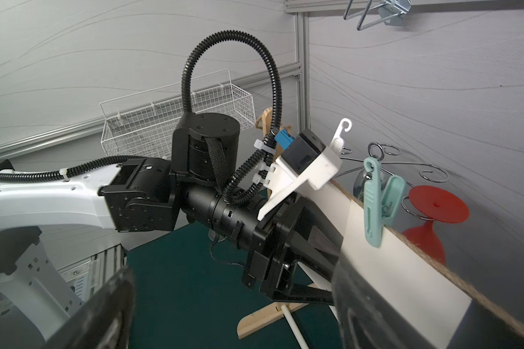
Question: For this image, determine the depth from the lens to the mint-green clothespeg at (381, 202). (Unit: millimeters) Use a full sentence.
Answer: The z-distance from the camera to the mint-green clothespeg at (381, 202) is 195 millimeters.

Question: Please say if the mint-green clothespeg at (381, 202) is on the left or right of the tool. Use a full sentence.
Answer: With respect to the fingers, the mint-green clothespeg at (381, 202) is located on the right.

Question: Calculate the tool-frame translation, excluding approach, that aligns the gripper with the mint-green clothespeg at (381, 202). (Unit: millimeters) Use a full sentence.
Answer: The in-plane displacement from the gripper axis to the mint-green clothespeg at (381, 202) amounts to 118 millimeters to the right and 41 millimeters down.

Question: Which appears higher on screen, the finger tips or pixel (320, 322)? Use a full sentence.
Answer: In the shot, the finger tips appear higher than pixel (320, 322).

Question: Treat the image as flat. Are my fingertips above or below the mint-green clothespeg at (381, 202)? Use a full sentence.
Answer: In the image, the fingertips are below the mint-green clothespeg at (381, 202).

